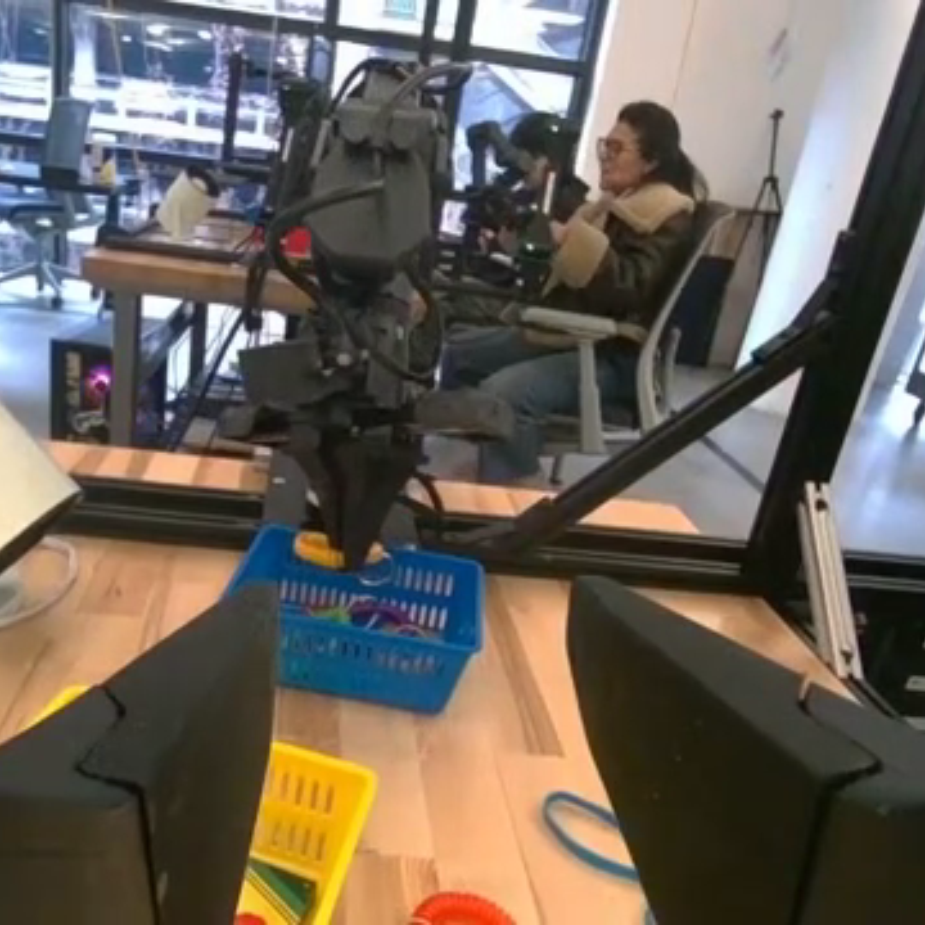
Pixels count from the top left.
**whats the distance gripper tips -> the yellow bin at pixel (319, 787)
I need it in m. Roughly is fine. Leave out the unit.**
0.28

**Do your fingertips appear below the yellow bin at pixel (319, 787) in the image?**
no

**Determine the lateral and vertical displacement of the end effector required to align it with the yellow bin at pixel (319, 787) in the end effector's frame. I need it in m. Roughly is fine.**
0.03 left, then 0.20 down

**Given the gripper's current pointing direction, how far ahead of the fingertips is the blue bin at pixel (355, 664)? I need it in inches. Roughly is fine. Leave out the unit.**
13

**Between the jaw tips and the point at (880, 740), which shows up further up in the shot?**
the jaw tips

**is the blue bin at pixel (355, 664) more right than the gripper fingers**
no

